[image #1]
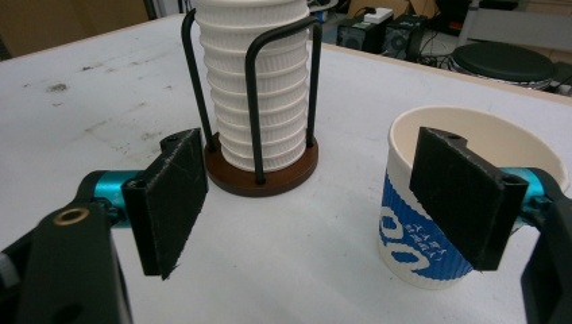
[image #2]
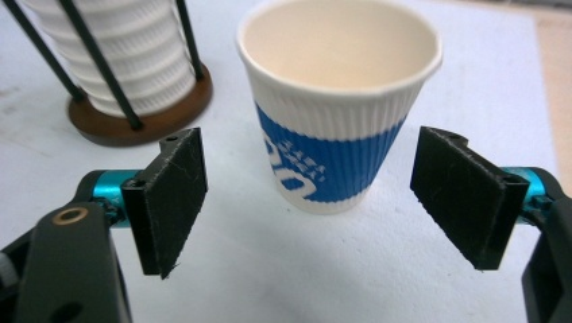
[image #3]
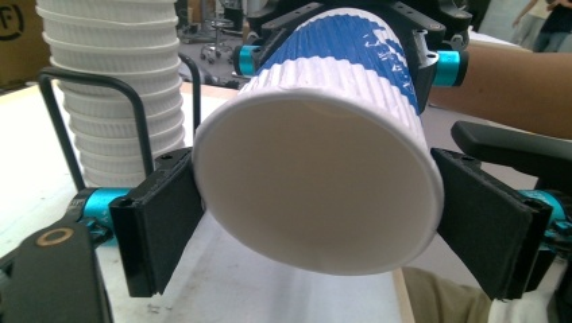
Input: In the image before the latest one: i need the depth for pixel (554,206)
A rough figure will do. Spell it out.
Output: Seven centimetres
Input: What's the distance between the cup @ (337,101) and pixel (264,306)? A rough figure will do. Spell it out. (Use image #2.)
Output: Ten centimetres
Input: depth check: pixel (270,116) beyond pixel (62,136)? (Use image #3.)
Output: Nope
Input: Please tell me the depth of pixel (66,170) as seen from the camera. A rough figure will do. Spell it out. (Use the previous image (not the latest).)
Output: Nineteen centimetres
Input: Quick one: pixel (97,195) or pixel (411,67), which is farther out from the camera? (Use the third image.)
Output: Pixel (411,67)
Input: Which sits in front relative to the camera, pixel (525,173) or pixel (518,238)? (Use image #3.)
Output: Pixel (518,238)
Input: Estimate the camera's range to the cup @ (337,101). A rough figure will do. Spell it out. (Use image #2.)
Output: Nine centimetres
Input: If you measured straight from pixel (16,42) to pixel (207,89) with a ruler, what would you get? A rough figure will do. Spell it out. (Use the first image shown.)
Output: One hundred seventy-six centimetres
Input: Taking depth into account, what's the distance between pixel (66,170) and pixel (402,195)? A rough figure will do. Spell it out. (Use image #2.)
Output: Twenty-one centimetres
